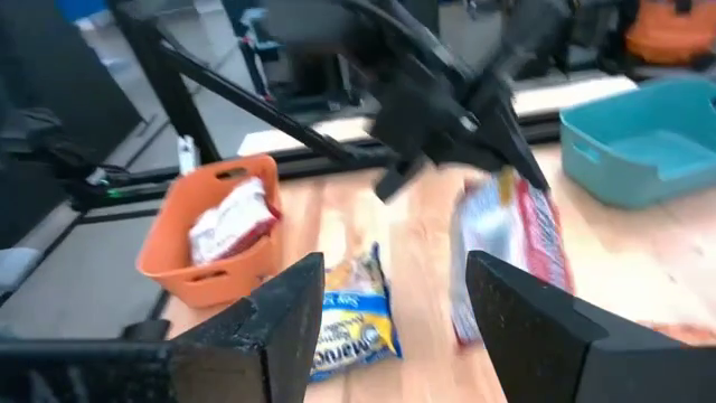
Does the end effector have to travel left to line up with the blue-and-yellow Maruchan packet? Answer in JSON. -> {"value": true}
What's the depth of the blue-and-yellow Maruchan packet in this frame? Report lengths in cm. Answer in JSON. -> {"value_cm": 32.5}
